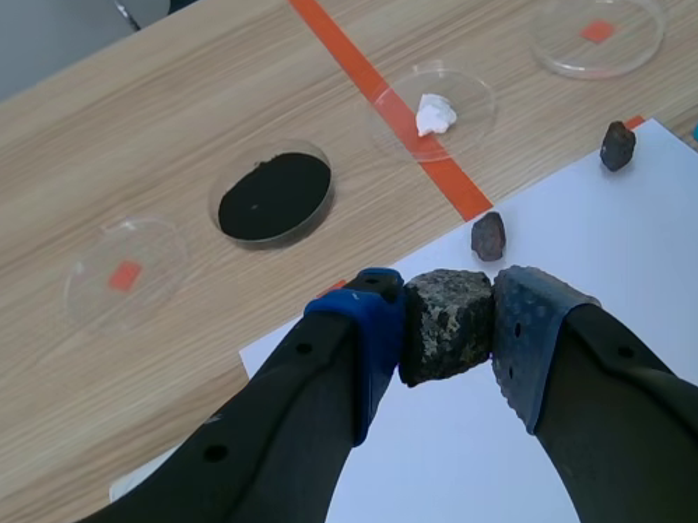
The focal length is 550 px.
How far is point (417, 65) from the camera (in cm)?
42.4
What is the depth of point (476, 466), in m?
0.266
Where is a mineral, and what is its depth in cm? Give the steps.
Position in the image: (448, 333)
Edge pixels: (444, 377), (451, 270)
Size in the image = √((451 - 444)² + (377 - 270)²) = 107 px
Physical size ≈ 2.9 cm
Distance = focal length × physical size / size in the image = 550 × 2.9 / 107 = 14.9 cm
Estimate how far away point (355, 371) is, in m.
0.119
